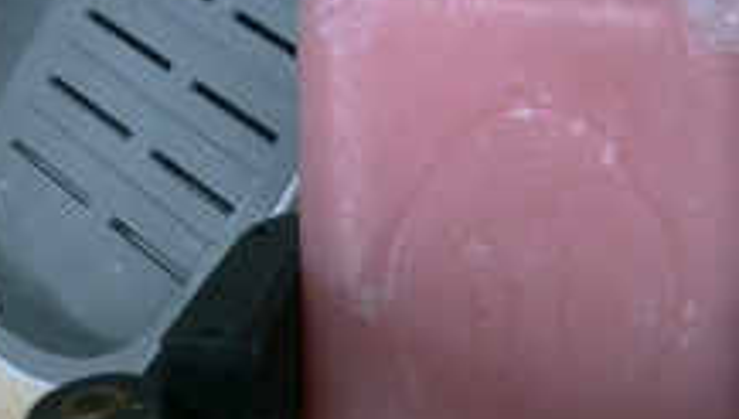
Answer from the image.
[request] Estimate the distance between the camera and the spot at x=202, y=192.
[A] 16 centimeters
[B] 7 centimeters
[reply] A
[request] Which of these is closer to the viewer: the spot at x=389, y=100 or the soap dish at x=100, y=86?
[A] the soap dish at x=100, y=86
[B] the spot at x=389, y=100
[reply] B
[request] How far is the spot at x=39, y=315 from where the picture was taken?
[A] 17 centimeters
[B] 31 centimeters
[reply] A
[request] Find the depth of the spot at x=601, y=376.
[A] 3 centimeters
[B] 8 centimeters
[C] 4 centimeters
[D] 5 centimeters
[reply] B
[request] Give me the range from the camera to the spot at x=219, y=25.
[A] 16 centimeters
[B] 28 centimeters
[reply] A
[request] So how far away from us is the spot at x=114, y=86 in this picture?
[A] 4 centimeters
[B] 17 centimeters
[C] 8 centimeters
[D] 2 centimeters
[reply] B
[request] Any idea how far the spot at x=355, y=1 is from the soap dish at x=100, y=86?
[A] 11 centimeters
[B] 20 centimeters
[reply] A
[request] Estimate the real-world distance between the spot at x=389, y=100 and the spot at x=202, y=192.
[A] 5 centimeters
[B] 9 centimeters
[reply] B
